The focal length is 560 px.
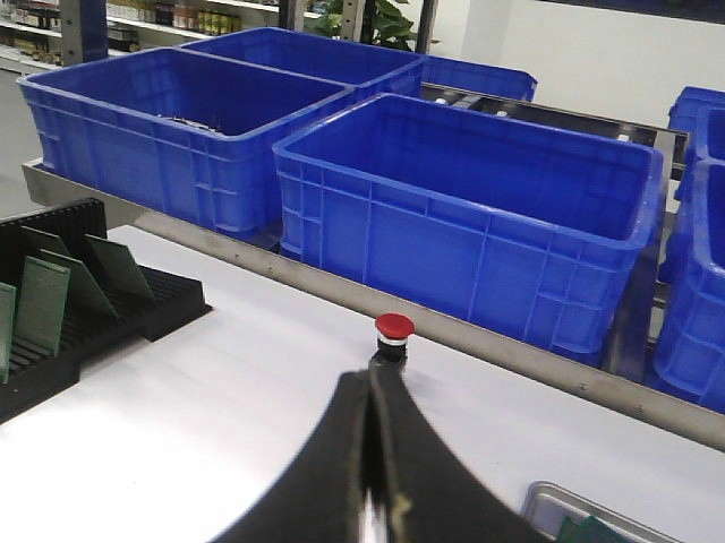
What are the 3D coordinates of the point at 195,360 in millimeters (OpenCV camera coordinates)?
(-167, 104, 571)

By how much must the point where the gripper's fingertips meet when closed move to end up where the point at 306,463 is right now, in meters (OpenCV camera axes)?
(-0.010, -0.003, -0.037)

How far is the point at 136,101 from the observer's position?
3.437 feet

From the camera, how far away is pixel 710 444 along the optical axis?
0.56m

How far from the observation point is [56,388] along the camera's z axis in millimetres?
498

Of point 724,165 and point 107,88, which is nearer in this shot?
point 724,165

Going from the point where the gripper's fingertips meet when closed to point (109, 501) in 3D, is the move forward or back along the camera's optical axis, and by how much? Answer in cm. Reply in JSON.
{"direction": "forward", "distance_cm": 29.0}

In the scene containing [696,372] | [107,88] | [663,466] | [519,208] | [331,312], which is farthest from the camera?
[107,88]

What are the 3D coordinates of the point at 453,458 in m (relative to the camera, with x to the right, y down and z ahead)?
(0.013, 0.028, 0.078)

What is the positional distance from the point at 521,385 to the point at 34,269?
1.620 feet

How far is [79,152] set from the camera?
856mm

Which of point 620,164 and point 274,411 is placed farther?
point 620,164

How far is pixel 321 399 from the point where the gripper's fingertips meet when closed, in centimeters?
43.8

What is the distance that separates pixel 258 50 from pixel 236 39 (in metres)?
0.08

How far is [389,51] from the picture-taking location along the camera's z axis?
3.963 ft

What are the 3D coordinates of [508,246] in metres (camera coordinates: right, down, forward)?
(0.155, -0.013, 0.582)

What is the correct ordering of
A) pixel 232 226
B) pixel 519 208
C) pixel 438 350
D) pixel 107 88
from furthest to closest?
1. pixel 107 88
2. pixel 519 208
3. pixel 232 226
4. pixel 438 350

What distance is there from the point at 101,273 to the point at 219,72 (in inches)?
21.45

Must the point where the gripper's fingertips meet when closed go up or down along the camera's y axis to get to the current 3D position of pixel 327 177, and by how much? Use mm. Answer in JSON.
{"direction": "up", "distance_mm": 127}

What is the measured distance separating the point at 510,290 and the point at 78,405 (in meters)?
0.43

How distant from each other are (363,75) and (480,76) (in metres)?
1.02

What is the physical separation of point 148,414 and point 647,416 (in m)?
0.49

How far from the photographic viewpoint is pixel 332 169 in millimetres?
638

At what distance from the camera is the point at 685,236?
59.6 centimetres

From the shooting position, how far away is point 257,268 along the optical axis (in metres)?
0.77

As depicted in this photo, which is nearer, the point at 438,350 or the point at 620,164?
the point at 438,350

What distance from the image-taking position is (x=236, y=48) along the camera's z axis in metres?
1.26
